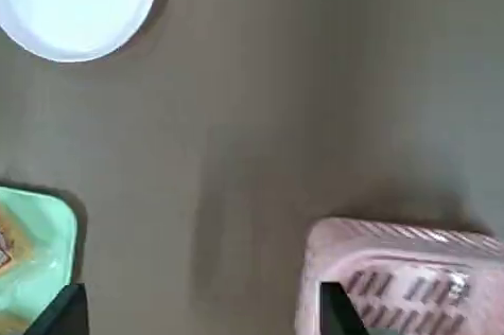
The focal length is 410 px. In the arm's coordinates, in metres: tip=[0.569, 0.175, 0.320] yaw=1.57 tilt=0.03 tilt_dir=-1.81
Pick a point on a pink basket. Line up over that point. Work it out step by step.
Pink basket: pixel (455, 292)
Spot straight below the gripper: (229, 161)
Error right in the image ≈ 0.264 m
Error up in the image ≈ -0.159 m
Image right, in the arm's axes = (cos(yaw), sin(yaw)) = (cos(1.57), sin(1.57)) = (0.001, 1.000)
Image up, in the arm's axes = (-sin(yaw), cos(yaw)) = (-1.000, 0.001)
Move = error right · image right + error up · image up = 0.264 · (0.001, 1.000) + (-0.159) · (-1.000, 0.001) = (0.159, 0.264) m
Target = tip + move = (0.569, 0.175) + (0.159, 0.264) = (0.728, 0.439) m
Distance to move = √(0.159² + 0.264²) = 0.308 m
Lined up before the move (within 0.02 m)? 0.308 ≥ 0.02, so no
